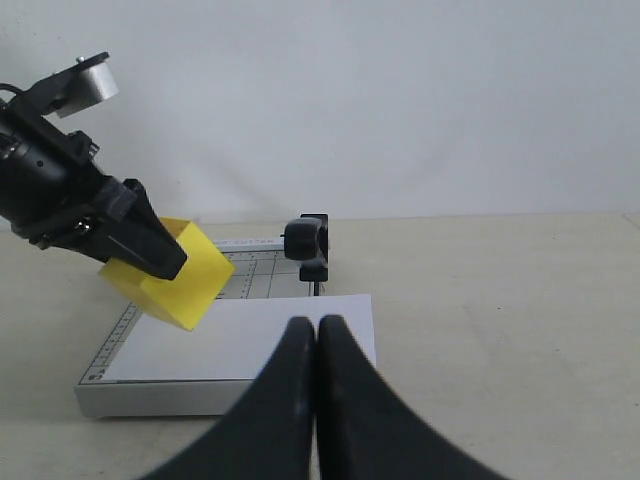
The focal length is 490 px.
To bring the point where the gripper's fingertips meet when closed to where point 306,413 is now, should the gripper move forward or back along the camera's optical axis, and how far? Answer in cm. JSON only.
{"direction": "back", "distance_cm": 4.0}

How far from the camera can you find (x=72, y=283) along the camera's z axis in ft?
1.934

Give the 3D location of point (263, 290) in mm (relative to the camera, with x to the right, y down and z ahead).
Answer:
(-54, 69, 478)

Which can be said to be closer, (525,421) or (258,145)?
(525,421)

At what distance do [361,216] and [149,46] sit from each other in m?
0.350

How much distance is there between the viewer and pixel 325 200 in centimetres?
68.9

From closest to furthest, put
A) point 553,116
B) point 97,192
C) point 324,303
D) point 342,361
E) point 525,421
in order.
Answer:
point 342,361 < point 97,192 < point 525,421 < point 324,303 < point 553,116

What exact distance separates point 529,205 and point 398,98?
0.770 feet

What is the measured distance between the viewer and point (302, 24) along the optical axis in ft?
1.926

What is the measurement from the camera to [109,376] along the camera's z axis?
1.255 feet

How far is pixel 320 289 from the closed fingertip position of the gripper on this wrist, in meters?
0.366

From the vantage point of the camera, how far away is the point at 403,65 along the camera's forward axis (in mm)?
601

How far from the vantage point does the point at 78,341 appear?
487 millimetres

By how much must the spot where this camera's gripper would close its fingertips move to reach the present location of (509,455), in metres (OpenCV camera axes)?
(0.131, 0.130, 0.220)

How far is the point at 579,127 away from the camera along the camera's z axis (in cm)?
62.2

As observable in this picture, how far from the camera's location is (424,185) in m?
0.669

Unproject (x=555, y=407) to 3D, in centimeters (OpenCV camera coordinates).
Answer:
(17.9, 14.2, 37.5)

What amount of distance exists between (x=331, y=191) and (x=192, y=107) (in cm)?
21.4

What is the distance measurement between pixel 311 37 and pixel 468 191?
0.288m

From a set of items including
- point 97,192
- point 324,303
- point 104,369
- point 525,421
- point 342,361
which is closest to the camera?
point 342,361

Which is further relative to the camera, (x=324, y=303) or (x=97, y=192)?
(x=324, y=303)

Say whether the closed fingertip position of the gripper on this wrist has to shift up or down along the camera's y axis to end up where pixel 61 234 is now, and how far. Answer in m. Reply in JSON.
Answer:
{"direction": "up", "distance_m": 0.023}

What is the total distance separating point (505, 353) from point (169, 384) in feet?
0.921

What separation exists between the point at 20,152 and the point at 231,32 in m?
0.377

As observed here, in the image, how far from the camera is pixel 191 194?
2.285ft

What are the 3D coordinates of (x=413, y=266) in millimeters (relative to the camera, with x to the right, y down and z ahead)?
(110, 54, 572)
